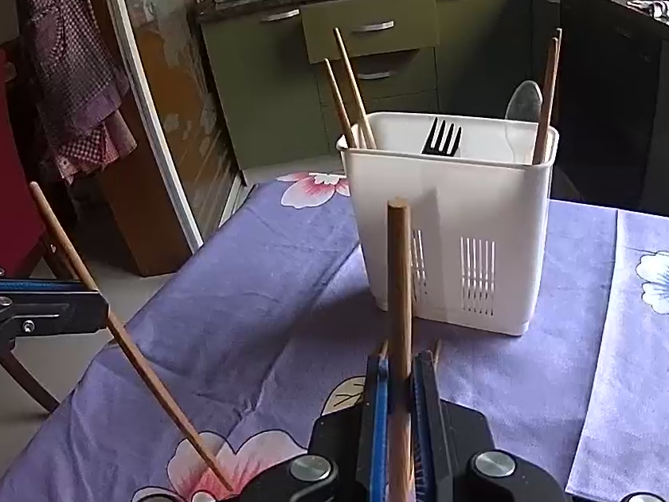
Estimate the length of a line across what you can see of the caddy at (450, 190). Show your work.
True size ≈ 16.6 cm
Edges: (445, 115), (460, 325)
Apparent size = √((460 - 445)² + (325 - 115)²) = 211 px
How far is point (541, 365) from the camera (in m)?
0.359
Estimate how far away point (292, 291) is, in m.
0.460
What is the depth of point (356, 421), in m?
0.099
